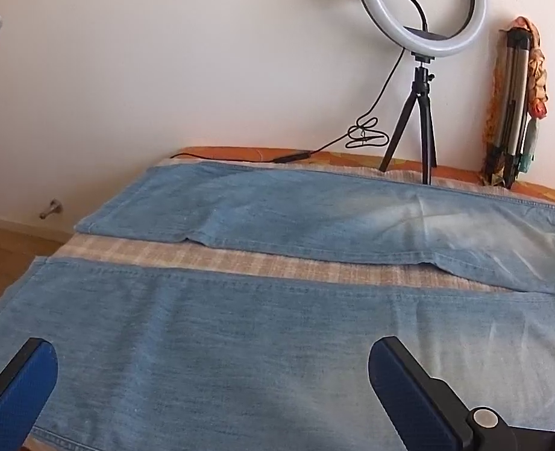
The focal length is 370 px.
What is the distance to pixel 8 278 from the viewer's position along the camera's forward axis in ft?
2.978

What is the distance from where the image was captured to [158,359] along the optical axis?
29.5 centimetres

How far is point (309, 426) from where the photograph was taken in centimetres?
24.8

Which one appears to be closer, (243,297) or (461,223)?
(243,297)

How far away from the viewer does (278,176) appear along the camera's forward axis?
61.1 centimetres

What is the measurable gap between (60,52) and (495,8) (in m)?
0.970

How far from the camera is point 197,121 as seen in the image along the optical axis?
772 mm

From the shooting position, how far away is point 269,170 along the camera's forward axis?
619 millimetres

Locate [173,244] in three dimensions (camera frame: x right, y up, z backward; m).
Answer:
(-0.133, -0.024, -0.461)

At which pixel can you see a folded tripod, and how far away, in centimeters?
[516,103], 54.3 centimeters

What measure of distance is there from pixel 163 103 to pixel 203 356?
63.0 centimetres

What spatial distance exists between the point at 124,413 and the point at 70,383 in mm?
66

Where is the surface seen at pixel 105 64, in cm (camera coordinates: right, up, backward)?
(-38.4, 37.8, -73.5)

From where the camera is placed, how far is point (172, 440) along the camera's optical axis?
23.5cm

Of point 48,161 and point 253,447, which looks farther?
point 48,161

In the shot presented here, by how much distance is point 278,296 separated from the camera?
372 millimetres

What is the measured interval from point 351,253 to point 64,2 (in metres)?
0.838

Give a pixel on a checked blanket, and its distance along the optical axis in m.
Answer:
(281, 263), 0.427 m

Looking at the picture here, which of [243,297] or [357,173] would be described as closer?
[243,297]
